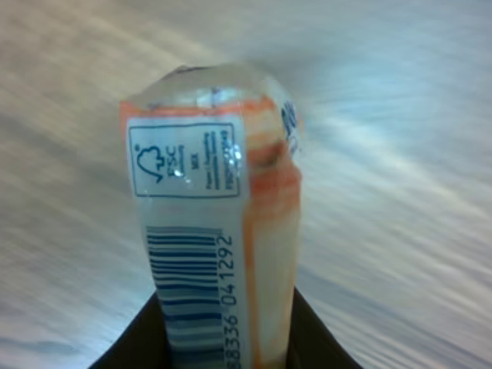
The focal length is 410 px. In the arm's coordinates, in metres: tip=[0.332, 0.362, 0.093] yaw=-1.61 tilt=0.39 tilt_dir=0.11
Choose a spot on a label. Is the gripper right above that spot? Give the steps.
Label: pixel (188, 167)
Where the gripper would land: (232, 291)
Offset right in the image ≈ -0.003 m
Offset up in the image ≈ 0.033 m
Image right, in the arm's axes = (cos(yaw), sin(yaw)) = (cos(-1.61), sin(-1.61)) = (-0.039, -0.999)
Image up, in the arm's axes = (-sin(yaw), cos(yaw)) = (0.999, -0.039)
Move = offset right · image right + offset up · image up = -0.003 · (-0.039, -0.999) + 0.033 · (0.999, -0.039) = (0.033, 0.002) m
Goal = tip + move = (0.332, 0.362) + (0.033, 0.002) = (0.365, 0.364) m
Distance to move = √(0.033² + 0.002²) = 0.033 m
Lined up (within 0.02 m)? 0.033 ≥ 0.02, so no
